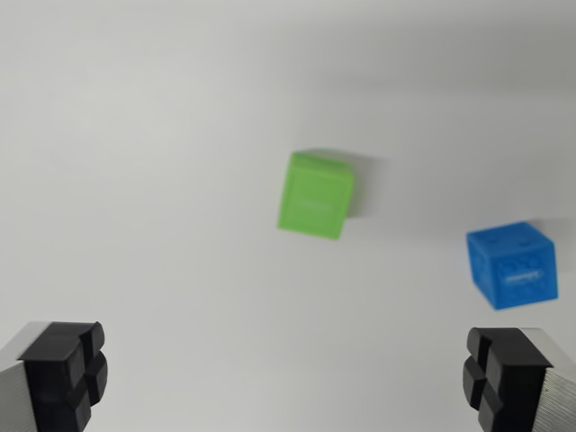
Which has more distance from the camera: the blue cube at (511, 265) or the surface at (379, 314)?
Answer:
The surface at (379, 314)
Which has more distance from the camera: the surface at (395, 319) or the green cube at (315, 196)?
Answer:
The surface at (395, 319)
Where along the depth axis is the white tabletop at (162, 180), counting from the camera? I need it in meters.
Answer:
0.425 m
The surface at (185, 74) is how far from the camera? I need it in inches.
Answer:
15.5 in
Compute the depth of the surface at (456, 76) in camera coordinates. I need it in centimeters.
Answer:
38.7 cm
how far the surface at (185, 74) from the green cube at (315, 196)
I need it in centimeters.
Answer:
15.5 cm
